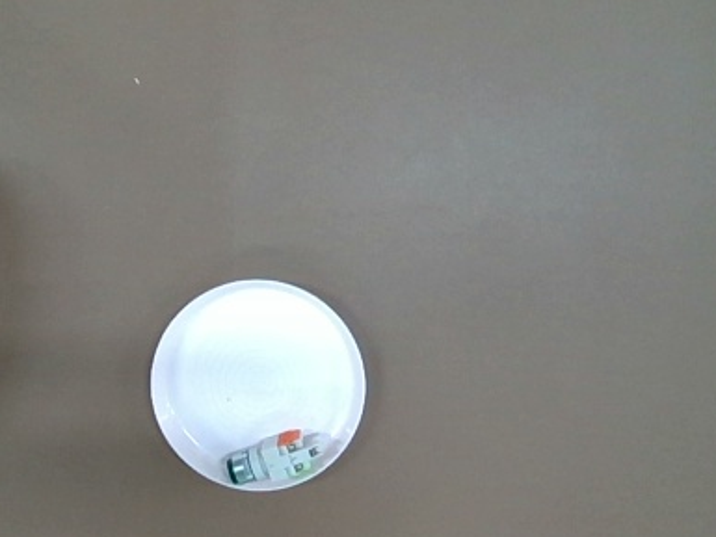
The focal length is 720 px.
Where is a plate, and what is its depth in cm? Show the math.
Location: (255, 363)
Opposite edges: (151, 385), (365, 385)
Size in the image = 365 - 151 = 214 px
Actual size ≈ 18.5 cm
Distance from the camera = focal length × actual size / size in the image = 720 × 18.5 / 214 = 62.2 cm
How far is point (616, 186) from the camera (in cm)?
60.5
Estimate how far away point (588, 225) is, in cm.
61.0
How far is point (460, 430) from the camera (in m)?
0.634
